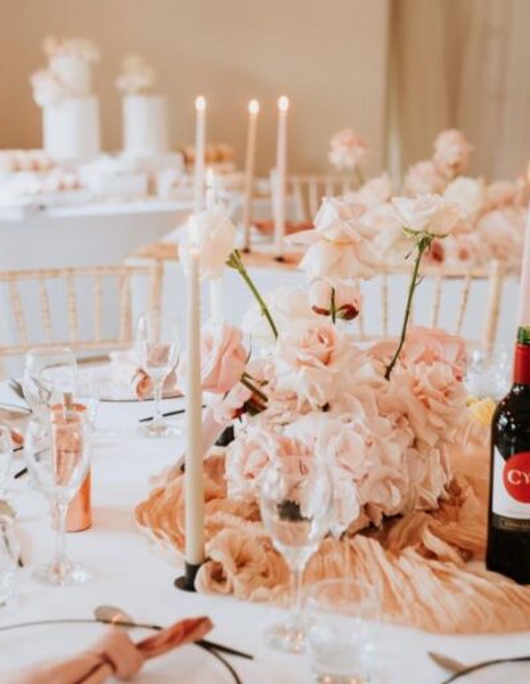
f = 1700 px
1. What's the wine glass @ <294, 529>'s width? Tell me briefly.
Somewhere near 0.07m.
2. What is the maximum extent of the wine glass @ <294, 529>? Tell me briefly.
Around 0.22m long.
3. How long is the tall white candle @ <192, 420> at its longest point? Tell me briefly.
Best guess, 0.40m.
4. What is the distance between the folded napkin @ <113, 655> and the wine glass @ <294, 529>, measured point to point? Tell me briefly.
0.25m or so.
5. closer one? the folded napkin @ <113, 655> / the green flower stem @ <411, 290>
Answer in a sentence.
The folded napkin sits closer.
